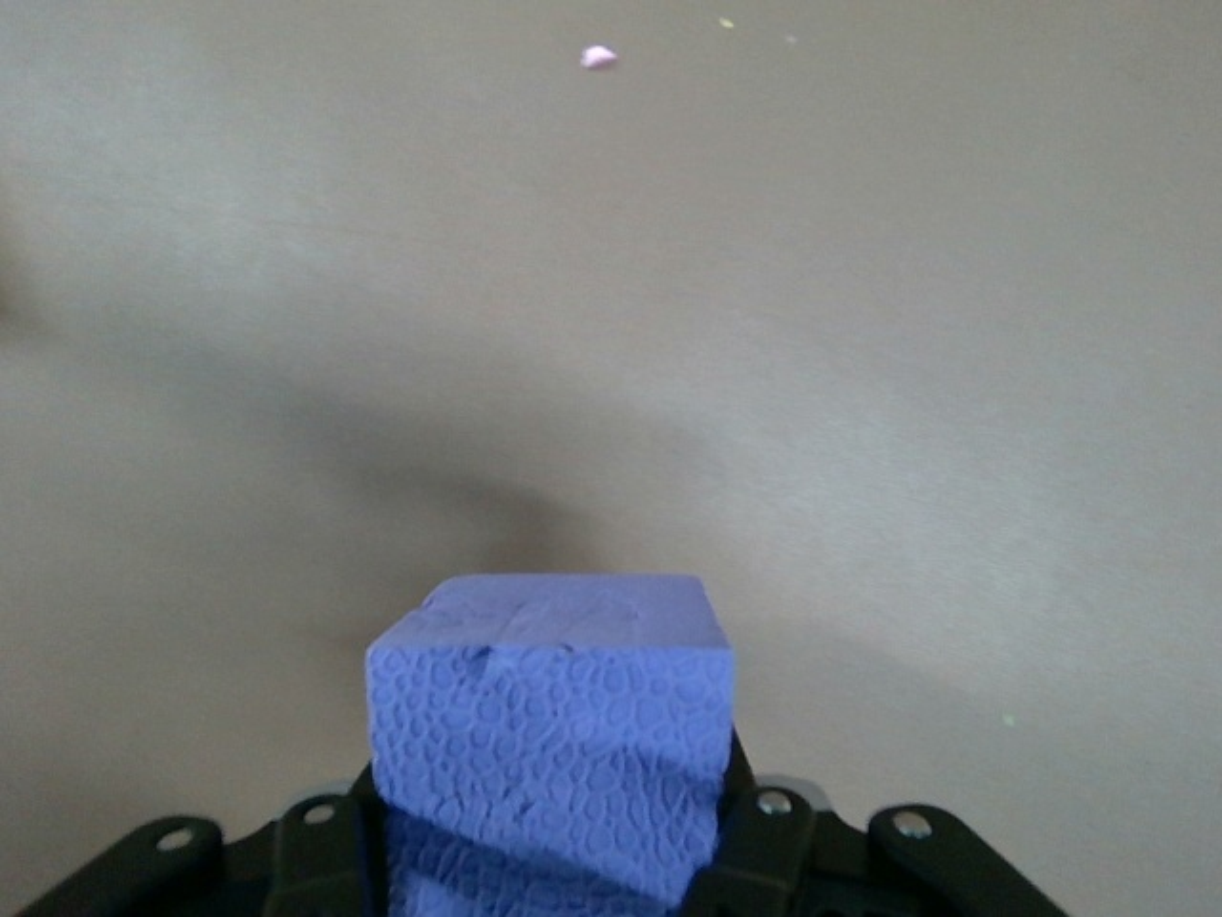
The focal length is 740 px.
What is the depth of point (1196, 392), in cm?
24.8
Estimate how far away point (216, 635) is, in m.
0.264
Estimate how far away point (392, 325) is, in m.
0.259
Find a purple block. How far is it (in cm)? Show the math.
Position in the image: (548, 711)
Endpoints: (373, 745), (728, 745)
Size in pixels = 728 - 373 = 355 px
Real size ≈ 5.4 cm
Depth = focal length * real size / size in pixels = 740 * 5.4 / 355 = 11.3 cm
